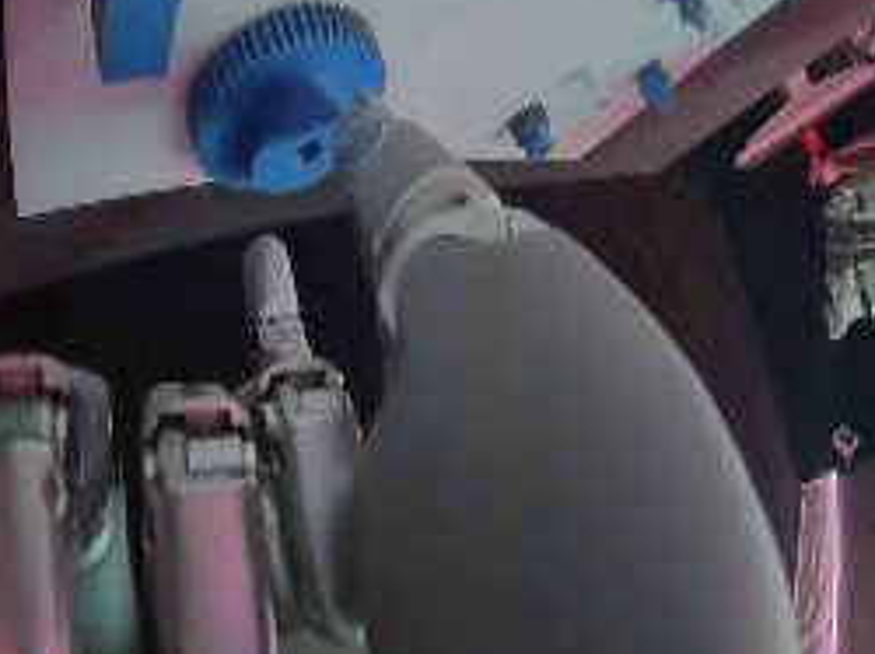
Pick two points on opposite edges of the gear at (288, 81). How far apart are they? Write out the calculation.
Real span ≈ 5.2 cm
Endpoints: (222, 184), (338, 5)
Apparent span = √((338 − 222)² + (184 − 5)²) = 213 px
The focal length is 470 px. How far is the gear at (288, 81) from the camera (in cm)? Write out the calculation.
Distance = focal length × real span / apparent span = 470 × 5.2 / 213 = 11.5 cm
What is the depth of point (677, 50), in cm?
24.7
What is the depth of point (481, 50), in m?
0.165
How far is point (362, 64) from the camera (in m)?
0.122
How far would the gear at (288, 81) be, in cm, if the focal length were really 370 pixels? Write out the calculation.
Distance = focal length × real span / apparent span = 370 × 5.2 / 213 = 9.0 cm
